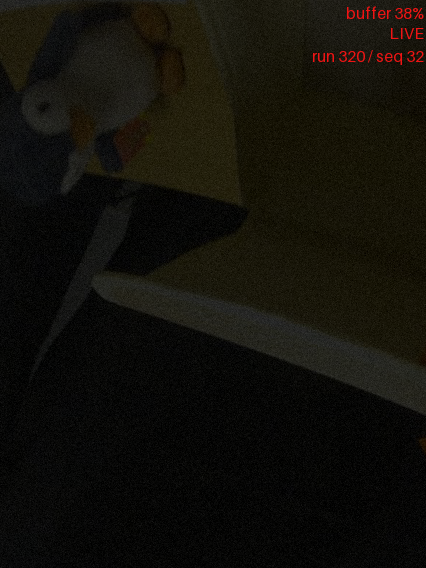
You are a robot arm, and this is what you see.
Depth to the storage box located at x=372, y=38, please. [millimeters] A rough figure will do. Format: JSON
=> {"estimate_mm": 342}
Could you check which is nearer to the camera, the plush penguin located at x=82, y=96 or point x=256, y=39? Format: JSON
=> {"estimate": "point x=256, y=39"}
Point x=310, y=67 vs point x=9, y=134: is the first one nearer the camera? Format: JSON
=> {"estimate": false}
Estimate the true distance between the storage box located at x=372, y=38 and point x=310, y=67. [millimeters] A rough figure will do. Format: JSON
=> {"estimate_mm": 77}
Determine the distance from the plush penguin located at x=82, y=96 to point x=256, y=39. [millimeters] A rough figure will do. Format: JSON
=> {"estimate_mm": 190}
